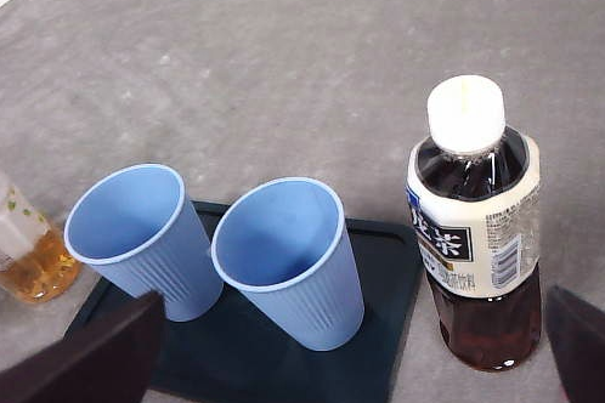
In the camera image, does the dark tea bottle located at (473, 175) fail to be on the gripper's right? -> no
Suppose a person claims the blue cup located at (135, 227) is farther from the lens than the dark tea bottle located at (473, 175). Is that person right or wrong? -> right
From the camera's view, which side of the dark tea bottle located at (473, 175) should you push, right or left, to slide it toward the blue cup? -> right
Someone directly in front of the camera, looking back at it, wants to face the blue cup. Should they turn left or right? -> right
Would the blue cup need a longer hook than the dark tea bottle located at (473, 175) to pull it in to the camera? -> yes
